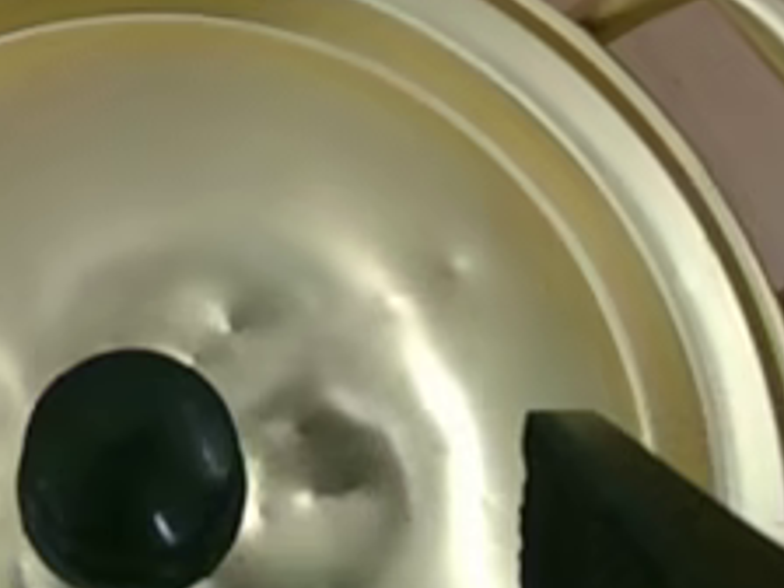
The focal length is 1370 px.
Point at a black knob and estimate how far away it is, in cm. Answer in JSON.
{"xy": [127, 477], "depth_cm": 15.8}
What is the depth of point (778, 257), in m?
0.261
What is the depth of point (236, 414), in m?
0.172
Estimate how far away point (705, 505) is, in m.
0.095
